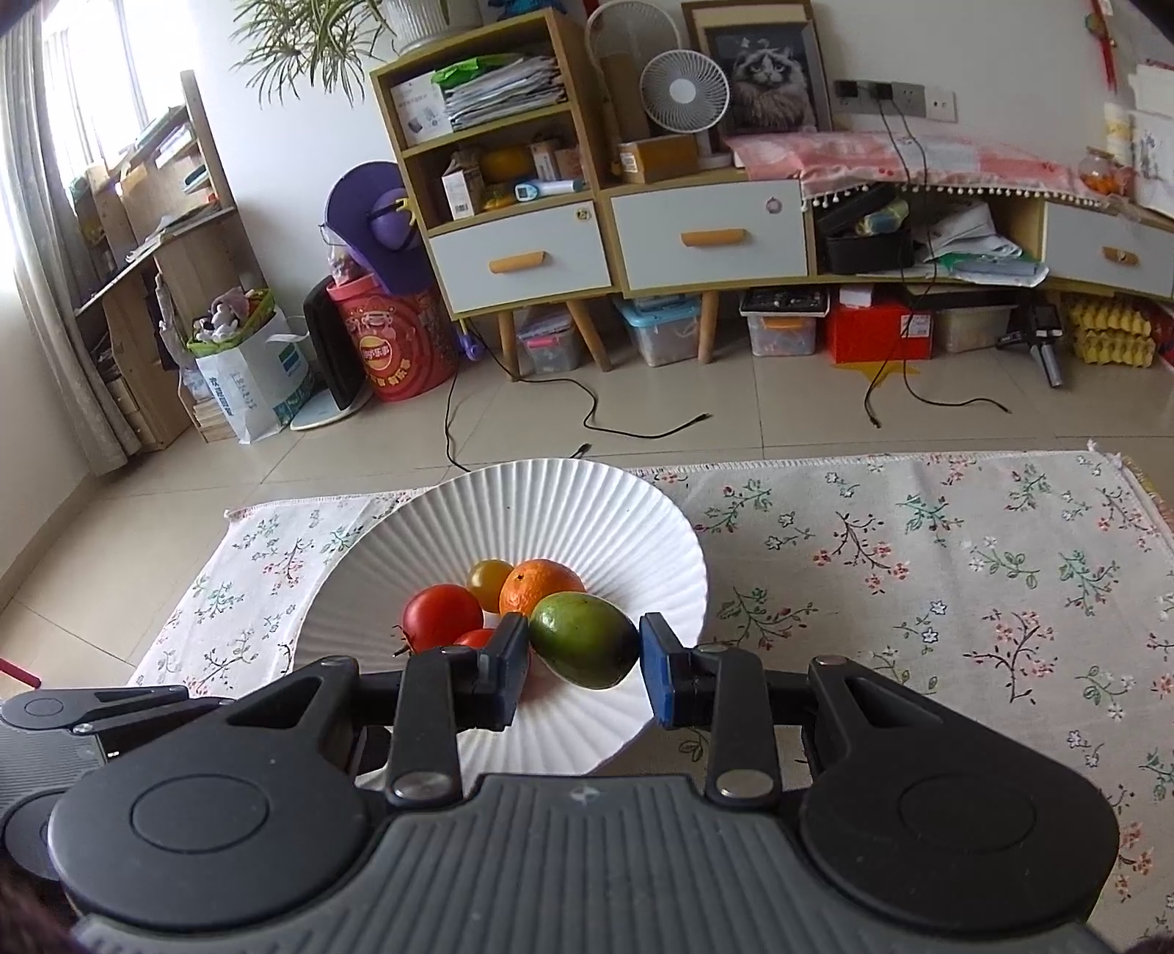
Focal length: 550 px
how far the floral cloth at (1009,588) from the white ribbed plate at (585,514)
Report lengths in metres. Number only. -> 0.235
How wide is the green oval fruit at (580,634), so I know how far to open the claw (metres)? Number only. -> 0.030
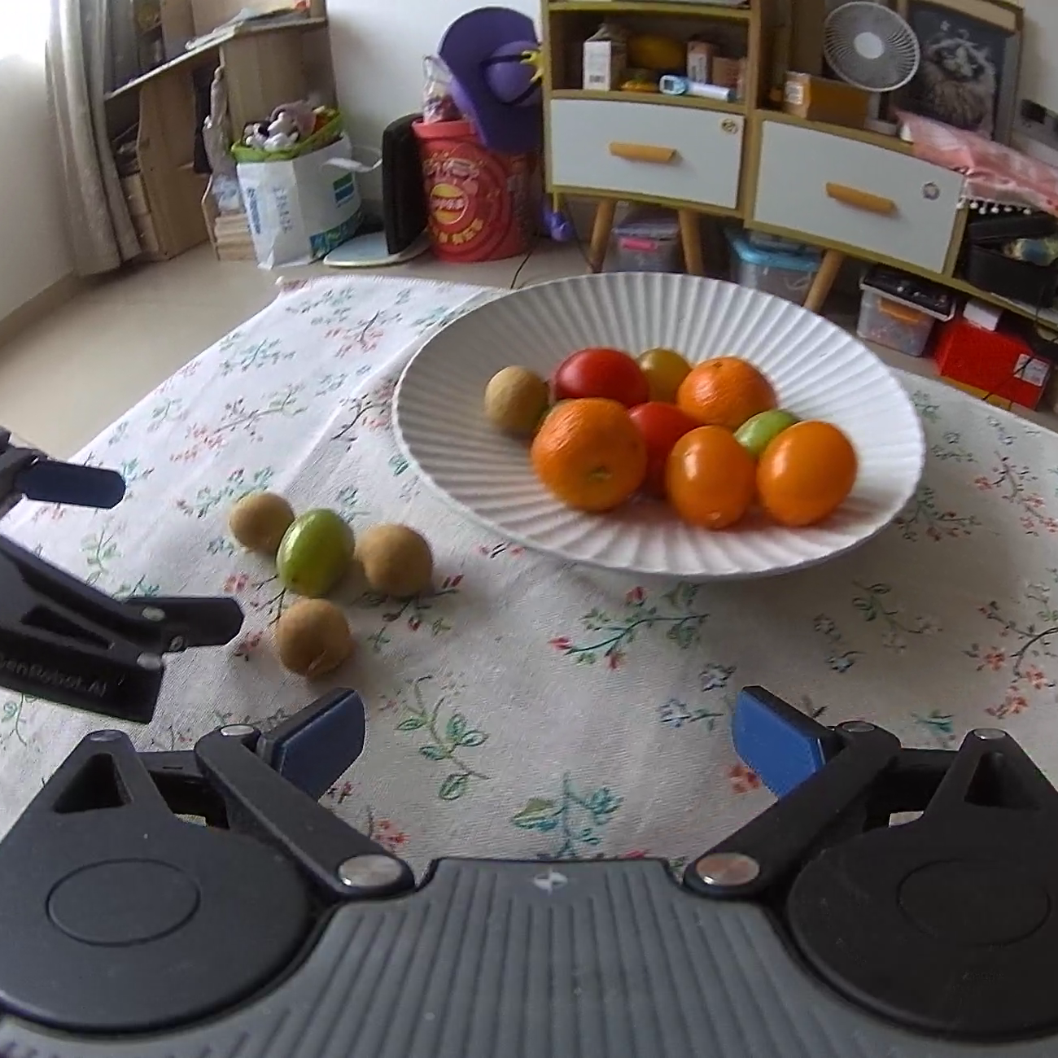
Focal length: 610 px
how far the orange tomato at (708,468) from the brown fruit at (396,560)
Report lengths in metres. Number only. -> 0.105
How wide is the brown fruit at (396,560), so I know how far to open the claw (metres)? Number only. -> 0.025
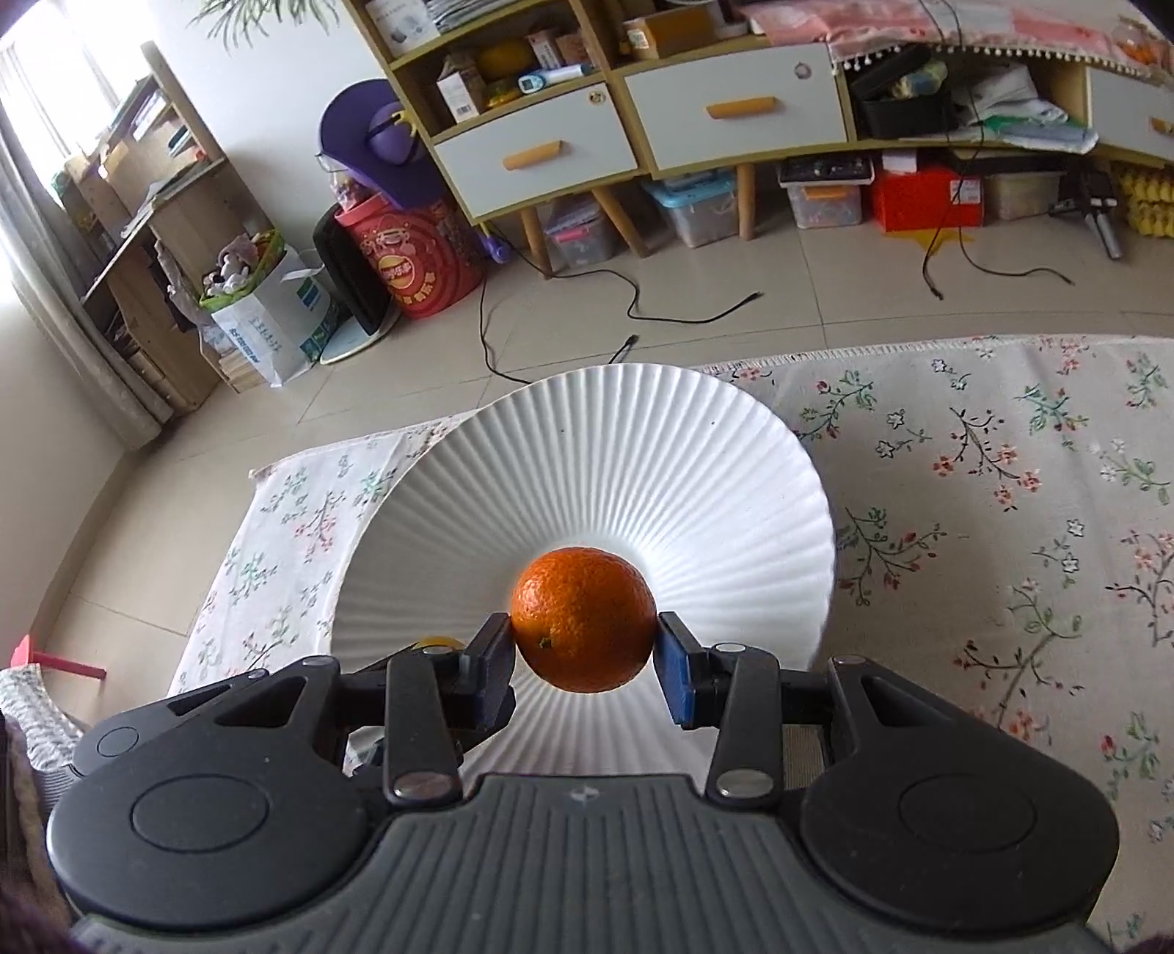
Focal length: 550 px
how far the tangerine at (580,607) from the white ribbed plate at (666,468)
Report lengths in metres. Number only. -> 0.116
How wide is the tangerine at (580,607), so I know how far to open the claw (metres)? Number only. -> 0.035
